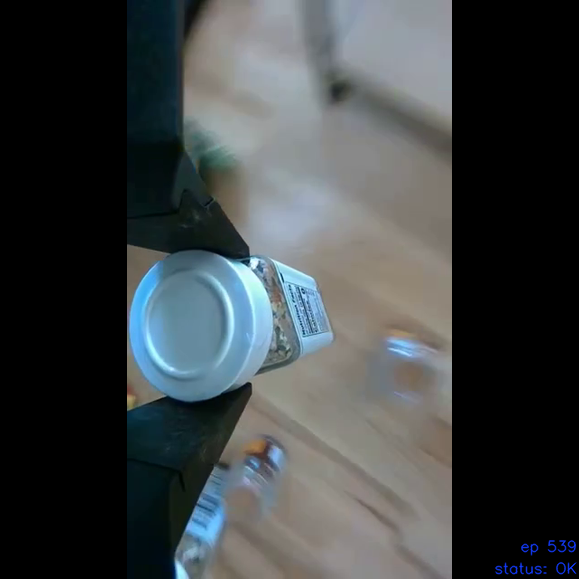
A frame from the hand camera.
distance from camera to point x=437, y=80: 19 cm
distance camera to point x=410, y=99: 20 cm
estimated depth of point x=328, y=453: 25 cm
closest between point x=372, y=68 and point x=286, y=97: Point x=372, y=68
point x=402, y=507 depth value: 24 cm
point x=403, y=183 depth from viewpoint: 24 cm
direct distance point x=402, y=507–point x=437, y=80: 32 cm
